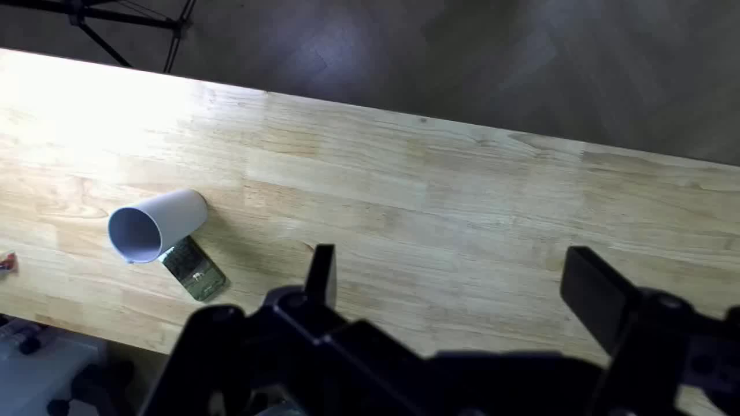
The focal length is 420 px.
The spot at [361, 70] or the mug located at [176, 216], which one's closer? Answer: The mug located at [176, 216].
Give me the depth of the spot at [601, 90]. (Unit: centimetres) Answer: 116.0 centimetres.
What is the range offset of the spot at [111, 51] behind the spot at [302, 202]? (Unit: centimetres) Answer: 39.8 centimetres.
